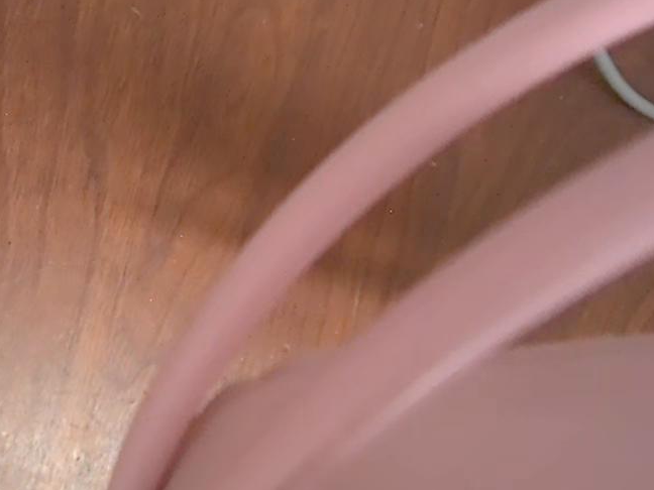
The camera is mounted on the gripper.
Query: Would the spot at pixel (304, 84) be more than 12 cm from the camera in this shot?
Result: Yes
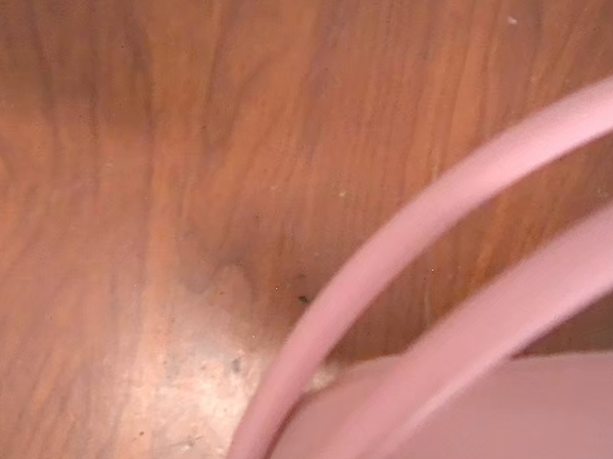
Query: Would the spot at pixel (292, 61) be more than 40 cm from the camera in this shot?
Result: No
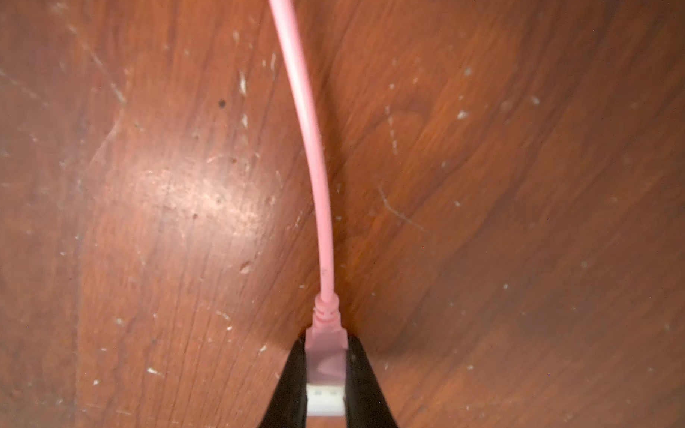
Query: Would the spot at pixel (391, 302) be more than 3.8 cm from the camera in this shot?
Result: Yes
